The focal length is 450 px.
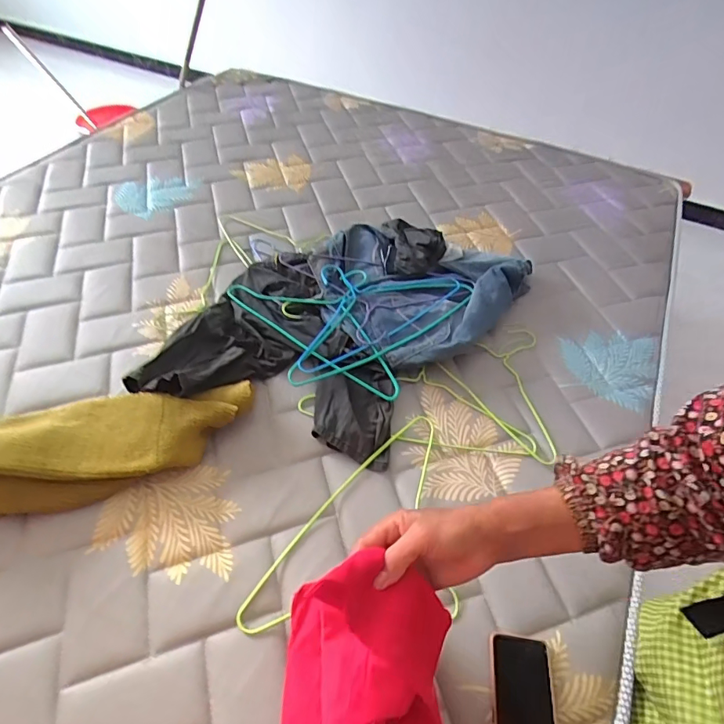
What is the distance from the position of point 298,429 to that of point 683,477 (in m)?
0.57

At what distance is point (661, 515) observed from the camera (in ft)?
1.13

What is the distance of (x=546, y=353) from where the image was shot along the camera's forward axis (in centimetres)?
94.4

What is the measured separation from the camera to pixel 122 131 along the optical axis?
4.508 feet

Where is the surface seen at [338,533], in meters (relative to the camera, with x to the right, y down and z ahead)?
(-0.036, 0.259, 0.682)

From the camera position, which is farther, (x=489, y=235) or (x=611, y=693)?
(x=489, y=235)

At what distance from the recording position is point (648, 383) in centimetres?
92.3

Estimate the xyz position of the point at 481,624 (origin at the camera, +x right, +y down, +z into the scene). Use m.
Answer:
(0.160, 0.351, 0.603)

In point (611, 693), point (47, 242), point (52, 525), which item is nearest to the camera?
point (611, 693)

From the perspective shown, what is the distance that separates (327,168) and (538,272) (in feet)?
2.20

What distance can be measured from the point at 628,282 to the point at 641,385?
35.3cm

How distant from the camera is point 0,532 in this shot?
66.0cm

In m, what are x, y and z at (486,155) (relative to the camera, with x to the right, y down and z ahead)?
(0.414, -0.689, 1.504)

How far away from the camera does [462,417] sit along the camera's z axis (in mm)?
825

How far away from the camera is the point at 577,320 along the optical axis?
1.01m

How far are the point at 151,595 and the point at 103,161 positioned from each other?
1.22m

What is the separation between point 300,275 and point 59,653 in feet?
2.39

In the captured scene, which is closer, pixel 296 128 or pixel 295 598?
pixel 295 598

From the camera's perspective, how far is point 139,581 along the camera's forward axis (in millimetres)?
629

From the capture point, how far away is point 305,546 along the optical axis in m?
0.65

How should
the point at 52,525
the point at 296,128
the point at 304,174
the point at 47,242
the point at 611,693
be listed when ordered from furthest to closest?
the point at 296,128 → the point at 304,174 → the point at 47,242 → the point at 52,525 → the point at 611,693

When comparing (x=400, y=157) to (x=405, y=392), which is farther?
(x=400, y=157)

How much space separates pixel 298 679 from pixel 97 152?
1432 millimetres
